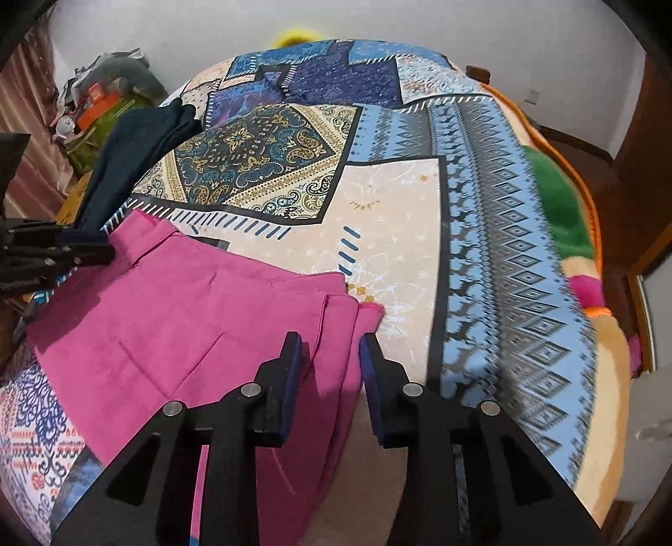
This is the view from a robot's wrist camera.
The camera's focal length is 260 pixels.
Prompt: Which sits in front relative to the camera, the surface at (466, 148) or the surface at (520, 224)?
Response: surface at (520, 224)

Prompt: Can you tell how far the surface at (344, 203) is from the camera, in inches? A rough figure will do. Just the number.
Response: 8

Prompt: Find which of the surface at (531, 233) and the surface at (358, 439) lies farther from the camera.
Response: surface at (531, 233)

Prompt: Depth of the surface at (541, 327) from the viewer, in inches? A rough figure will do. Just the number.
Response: 4

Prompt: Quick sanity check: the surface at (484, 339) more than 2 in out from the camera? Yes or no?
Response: yes

